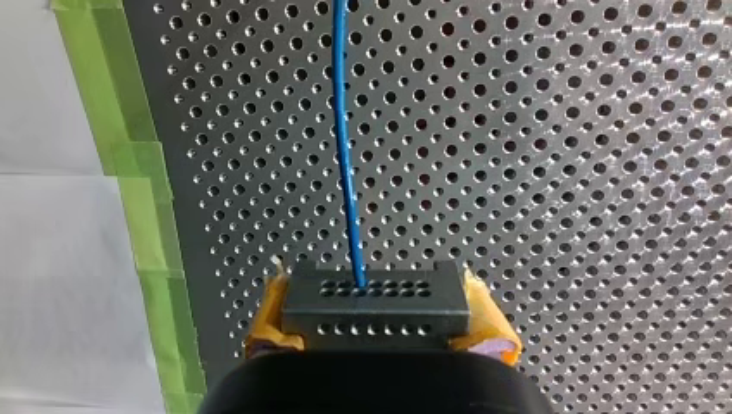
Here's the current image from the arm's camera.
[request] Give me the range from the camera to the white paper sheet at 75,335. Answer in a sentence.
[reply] It's roughly 18.8 inches from the lens.
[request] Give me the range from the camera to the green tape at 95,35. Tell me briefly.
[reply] Close to 14.2 inches.
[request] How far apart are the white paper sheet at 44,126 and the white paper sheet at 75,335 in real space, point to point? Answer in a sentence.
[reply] My estimate is 7.7 inches.
